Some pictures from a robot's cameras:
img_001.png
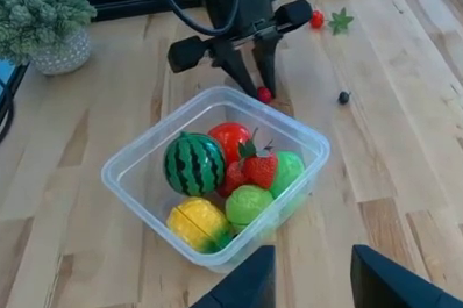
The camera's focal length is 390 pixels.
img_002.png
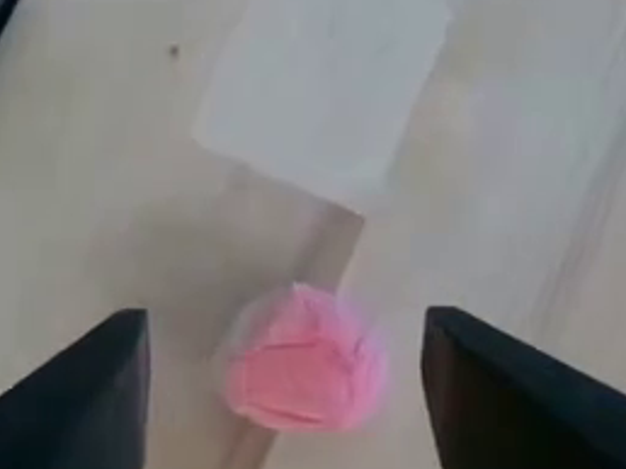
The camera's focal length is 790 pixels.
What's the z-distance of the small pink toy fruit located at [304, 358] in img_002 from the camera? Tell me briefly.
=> It's roughly 14.5 cm from the lens.
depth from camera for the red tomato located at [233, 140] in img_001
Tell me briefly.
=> That's 39.6 cm.
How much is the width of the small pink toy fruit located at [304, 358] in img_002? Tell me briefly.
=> Maybe 3.0 cm.
